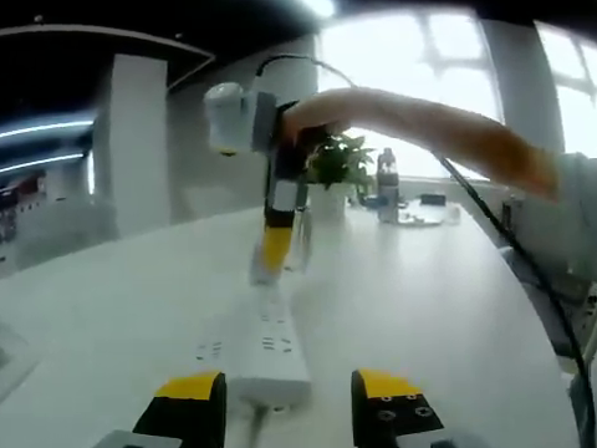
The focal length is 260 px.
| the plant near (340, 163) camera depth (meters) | 0.92 |
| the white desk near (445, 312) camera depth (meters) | 0.26 |
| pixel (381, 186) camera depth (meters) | 0.82 |
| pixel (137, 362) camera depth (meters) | 0.18 |
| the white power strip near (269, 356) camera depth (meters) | 0.17 |
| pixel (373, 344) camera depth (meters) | 0.22 |
